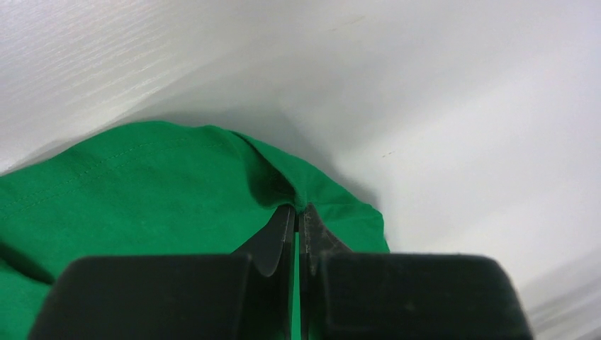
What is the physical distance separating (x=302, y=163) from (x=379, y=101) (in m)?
0.059

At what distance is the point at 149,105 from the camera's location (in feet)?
0.495

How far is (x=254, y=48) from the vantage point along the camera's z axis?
5.88 inches

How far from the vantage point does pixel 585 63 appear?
203mm

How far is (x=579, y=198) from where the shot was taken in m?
0.279

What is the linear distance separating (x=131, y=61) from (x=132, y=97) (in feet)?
0.056

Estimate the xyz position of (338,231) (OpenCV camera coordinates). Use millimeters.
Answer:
(27, 44, 220)

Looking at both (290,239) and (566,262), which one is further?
(566,262)

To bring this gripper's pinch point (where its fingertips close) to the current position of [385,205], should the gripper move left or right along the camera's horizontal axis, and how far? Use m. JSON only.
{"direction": "right", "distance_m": 0.065}

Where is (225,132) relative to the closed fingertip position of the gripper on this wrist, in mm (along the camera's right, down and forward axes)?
(-37, -39, 15)

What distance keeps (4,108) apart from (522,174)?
332 mm

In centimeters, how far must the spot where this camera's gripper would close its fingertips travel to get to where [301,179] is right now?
3.6

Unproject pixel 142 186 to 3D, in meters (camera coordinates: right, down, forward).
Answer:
(-0.089, 0.009, 0.171)

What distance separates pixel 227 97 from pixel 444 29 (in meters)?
0.124

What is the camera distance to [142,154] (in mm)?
162

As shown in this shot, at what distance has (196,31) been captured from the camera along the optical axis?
14.0cm

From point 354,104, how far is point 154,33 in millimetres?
108

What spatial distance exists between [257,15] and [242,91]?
36 millimetres

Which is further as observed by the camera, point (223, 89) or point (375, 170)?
point (375, 170)

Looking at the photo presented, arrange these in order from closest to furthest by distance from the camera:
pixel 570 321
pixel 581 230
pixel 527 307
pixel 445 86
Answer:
pixel 445 86
pixel 581 230
pixel 527 307
pixel 570 321

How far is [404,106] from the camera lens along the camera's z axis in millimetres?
186

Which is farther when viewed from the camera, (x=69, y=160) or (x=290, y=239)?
(x=69, y=160)

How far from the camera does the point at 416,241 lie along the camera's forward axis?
0.835 ft

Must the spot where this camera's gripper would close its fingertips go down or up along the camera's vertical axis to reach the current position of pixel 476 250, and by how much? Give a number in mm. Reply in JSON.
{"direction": "down", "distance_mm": 56}

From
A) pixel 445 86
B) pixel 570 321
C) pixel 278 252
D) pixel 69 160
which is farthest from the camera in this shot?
pixel 570 321

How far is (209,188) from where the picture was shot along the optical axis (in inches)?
7.17

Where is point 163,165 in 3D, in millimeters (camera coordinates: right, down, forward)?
(-76, -3, 168)
